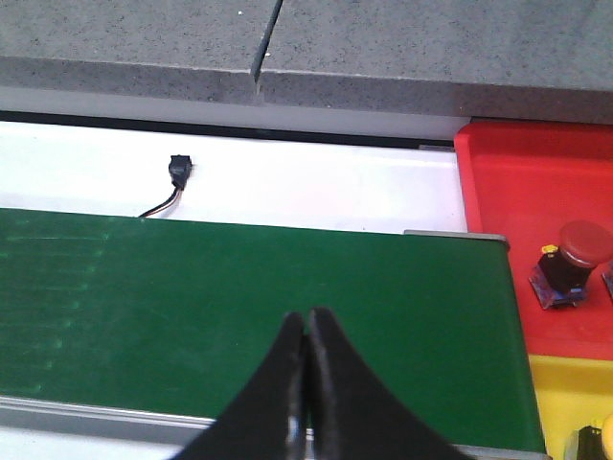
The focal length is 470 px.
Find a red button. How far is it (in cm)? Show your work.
Pixel: (579, 251)
Opposite edges: (585, 220), (585, 267)
Size in the image = 267 - 220 = 47 px
Real size ≈ 3.7 cm
Distance = focal length * real size / size in the image = 470 * 3.7 / 47 = 37.0 cm
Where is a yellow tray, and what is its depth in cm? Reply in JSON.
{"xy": [560, 384], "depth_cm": 34.8}
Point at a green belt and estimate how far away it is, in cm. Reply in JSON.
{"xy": [192, 298], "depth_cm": 33.4}
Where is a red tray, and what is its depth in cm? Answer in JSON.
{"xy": [517, 183], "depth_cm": 48.7}
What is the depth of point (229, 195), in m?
0.49
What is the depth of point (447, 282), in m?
0.34
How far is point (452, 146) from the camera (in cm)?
52.2
